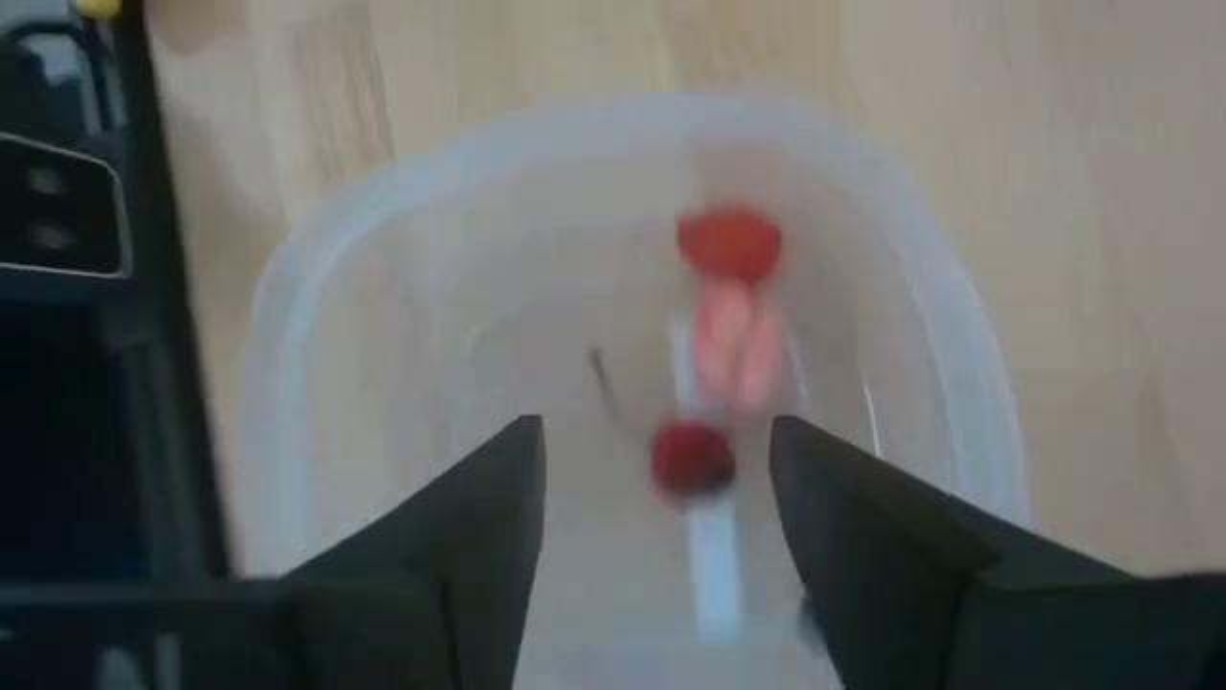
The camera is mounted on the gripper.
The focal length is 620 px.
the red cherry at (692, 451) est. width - 2 centimetres.
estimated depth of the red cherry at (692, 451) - 16 centimetres.
